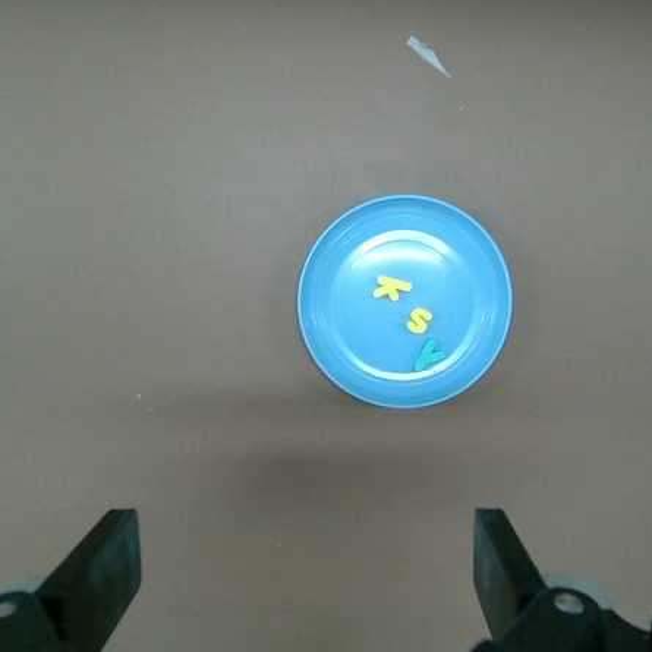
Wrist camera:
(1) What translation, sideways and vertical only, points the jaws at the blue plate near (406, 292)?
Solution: right: 3 inches, up: 2 inches
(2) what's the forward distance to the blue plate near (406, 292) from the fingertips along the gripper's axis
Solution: 15 inches
